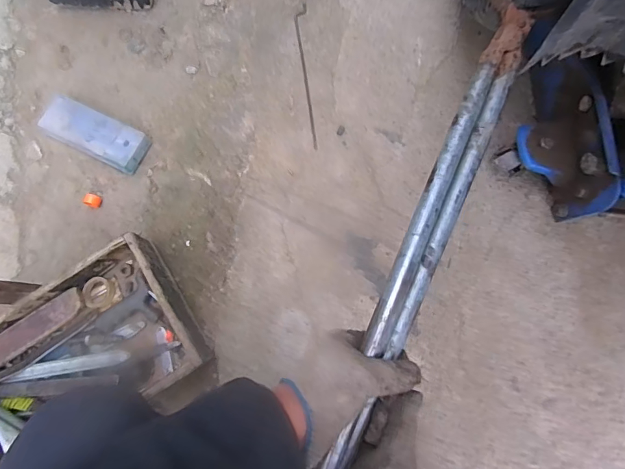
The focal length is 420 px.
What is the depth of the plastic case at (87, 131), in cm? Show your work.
Opposite edges: (46, 107), (144, 158)
Real span ≈ 21.0 cm
Span in pixels = √((144 − 46)² + (158 − 107)²) = 110 px
Depth = focal length × real span / span in pixels = 420 × 21.0 / 110 = 80.2 cm
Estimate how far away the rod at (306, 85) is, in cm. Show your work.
Opposite edges: (302, 3), (314, 149)
Real span ≈ 27.5 cm
Span in pixels = √((314 − 302)² + (149 − 3)²) = 146 px
Depth = focal length × real span / span in pixels = 420 × 27.5 / 146 = 79.1 cm
